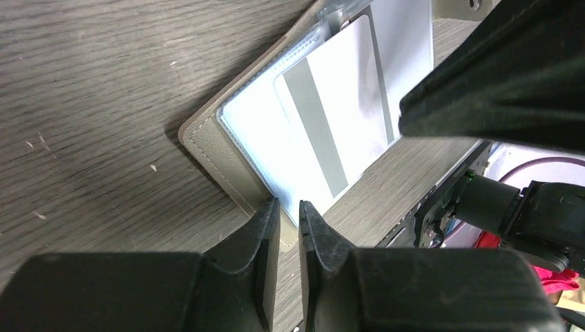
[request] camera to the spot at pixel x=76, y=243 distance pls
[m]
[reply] I'd say 0.098 m.
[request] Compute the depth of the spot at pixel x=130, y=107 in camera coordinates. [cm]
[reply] Close to 9.5 cm.
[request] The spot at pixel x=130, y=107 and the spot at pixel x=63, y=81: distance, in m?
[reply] Around 0.018 m, point to point.
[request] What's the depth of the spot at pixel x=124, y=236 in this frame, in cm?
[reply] 10.8 cm from the camera.
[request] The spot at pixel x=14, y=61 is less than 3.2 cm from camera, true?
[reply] no
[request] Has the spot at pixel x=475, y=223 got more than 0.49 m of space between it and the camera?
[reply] no
